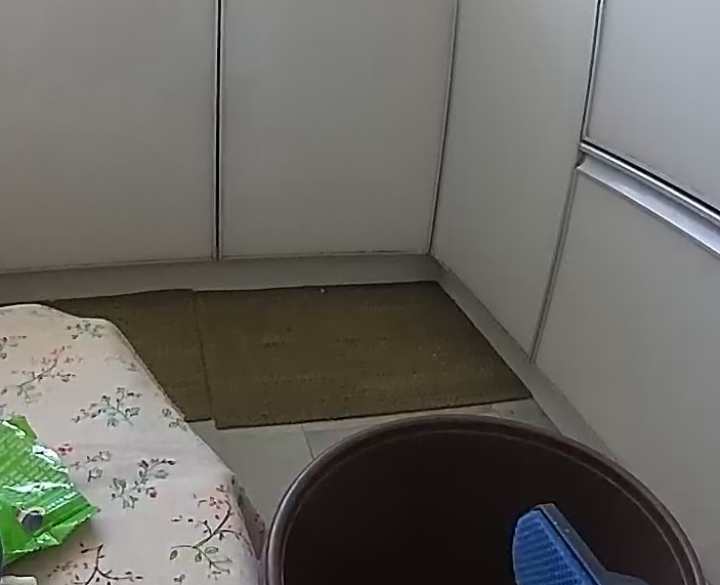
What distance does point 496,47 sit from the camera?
92.6 centimetres

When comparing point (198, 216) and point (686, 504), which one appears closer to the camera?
point (686, 504)

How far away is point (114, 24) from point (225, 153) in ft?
0.938

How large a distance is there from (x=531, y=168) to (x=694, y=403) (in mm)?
420

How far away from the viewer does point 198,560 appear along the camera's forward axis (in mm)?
326

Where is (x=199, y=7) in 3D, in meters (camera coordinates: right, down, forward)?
(-0.236, -0.450, 0.896)

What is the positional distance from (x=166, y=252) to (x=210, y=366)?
0.807 feet

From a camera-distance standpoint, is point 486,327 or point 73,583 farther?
point 486,327

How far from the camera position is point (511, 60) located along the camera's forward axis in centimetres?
88.7

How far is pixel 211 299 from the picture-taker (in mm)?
1137

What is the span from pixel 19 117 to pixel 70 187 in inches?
5.88

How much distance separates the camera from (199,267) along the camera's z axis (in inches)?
43.72

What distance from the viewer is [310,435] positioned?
2.746 feet

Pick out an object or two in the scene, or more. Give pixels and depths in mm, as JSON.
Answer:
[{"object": "bin", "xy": [477, 492], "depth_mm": 437}]

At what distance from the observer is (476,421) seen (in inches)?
16.72

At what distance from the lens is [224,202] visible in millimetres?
1061

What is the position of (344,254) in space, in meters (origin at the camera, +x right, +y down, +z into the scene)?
(-0.028, -0.071, 1.178)

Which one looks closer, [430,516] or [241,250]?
[430,516]
